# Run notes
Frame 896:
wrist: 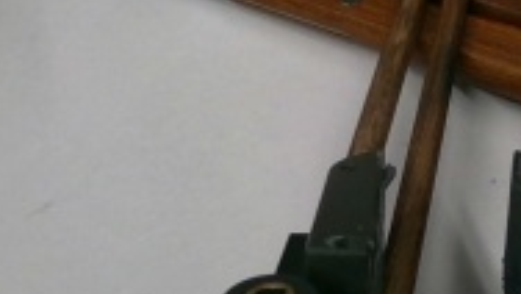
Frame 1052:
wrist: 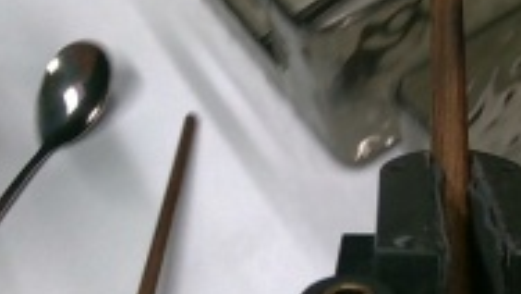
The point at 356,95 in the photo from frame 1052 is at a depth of 209 mm.
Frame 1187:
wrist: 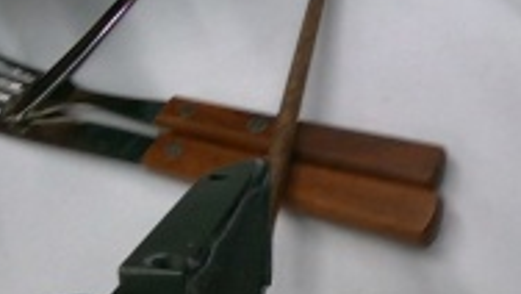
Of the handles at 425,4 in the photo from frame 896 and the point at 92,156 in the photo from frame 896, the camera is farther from the point at 92,156 in the photo from frame 896.
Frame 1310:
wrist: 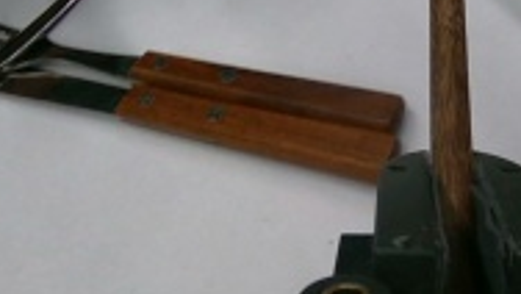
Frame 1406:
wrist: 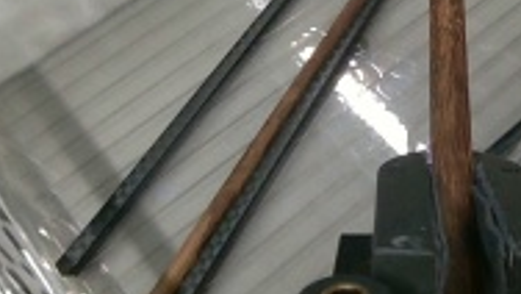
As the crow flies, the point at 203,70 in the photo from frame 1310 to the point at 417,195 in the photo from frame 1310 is 144 mm.
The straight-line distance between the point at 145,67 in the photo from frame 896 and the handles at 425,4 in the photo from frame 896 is 77 mm.
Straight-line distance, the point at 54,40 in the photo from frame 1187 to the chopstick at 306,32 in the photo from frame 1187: 109 mm.
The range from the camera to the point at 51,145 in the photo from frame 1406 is 227 mm.
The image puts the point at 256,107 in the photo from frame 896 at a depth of 156 mm.
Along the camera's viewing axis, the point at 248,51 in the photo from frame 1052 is 294 mm out.
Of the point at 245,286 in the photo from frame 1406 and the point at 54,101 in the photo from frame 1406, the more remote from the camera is the point at 54,101 in the photo from frame 1406.
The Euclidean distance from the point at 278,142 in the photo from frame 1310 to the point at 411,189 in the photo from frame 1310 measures 107 mm.
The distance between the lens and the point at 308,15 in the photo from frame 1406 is 227 mm.
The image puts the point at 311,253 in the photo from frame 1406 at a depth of 193 mm.
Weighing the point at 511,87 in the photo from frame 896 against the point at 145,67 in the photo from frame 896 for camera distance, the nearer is the point at 511,87 in the photo from frame 896.
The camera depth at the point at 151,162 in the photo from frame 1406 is 216 mm.
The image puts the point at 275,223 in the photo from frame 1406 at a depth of 200 mm.
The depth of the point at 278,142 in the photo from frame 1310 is 189 mm.
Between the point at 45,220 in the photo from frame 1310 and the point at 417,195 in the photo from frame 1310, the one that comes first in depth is the point at 417,195 in the photo from frame 1310.
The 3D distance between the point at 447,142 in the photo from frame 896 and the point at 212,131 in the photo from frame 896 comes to 58 mm.
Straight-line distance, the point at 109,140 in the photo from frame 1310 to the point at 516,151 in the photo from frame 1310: 139 mm.
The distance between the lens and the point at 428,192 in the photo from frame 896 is 103 mm.
